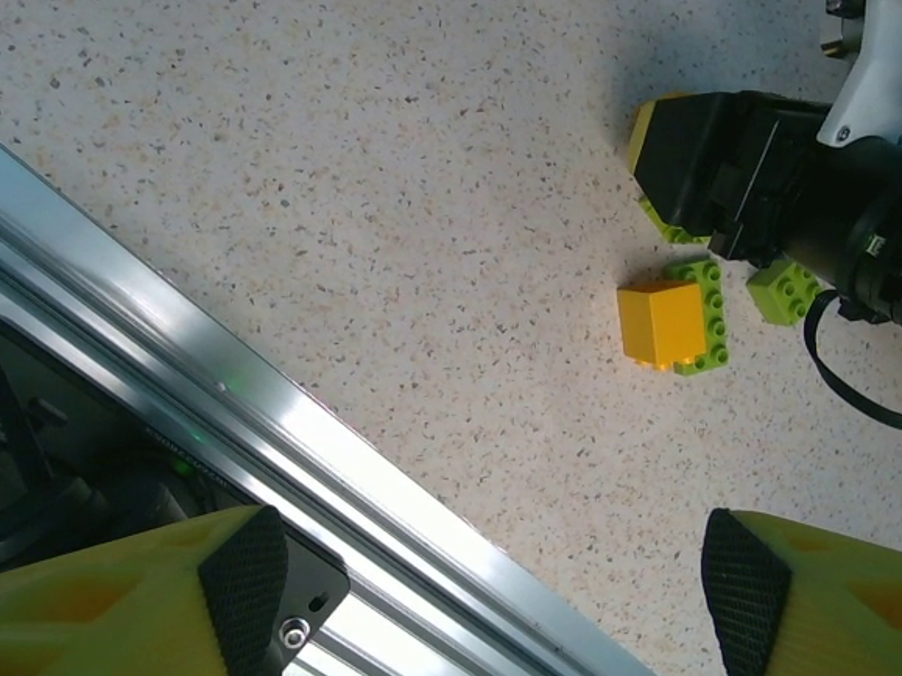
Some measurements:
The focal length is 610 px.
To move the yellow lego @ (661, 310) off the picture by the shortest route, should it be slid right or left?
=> right
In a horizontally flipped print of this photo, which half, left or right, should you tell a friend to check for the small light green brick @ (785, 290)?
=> left
